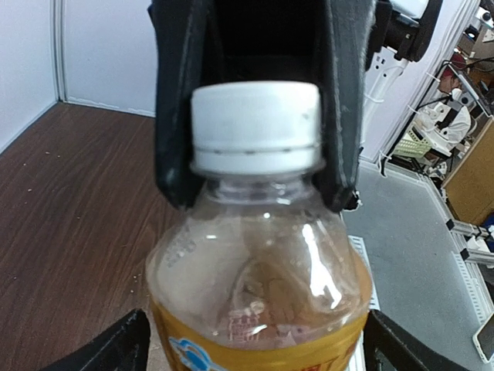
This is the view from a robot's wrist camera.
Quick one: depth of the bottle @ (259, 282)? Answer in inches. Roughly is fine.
Approximately 2 in.
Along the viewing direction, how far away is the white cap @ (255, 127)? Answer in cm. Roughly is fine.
I'd estimate 4 cm.
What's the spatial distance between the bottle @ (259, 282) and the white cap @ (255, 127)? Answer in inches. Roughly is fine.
Somewhere around 1 in.
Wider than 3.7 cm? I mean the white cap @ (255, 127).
No.
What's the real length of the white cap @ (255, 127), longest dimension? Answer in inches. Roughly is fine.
Best guess, 1 in.
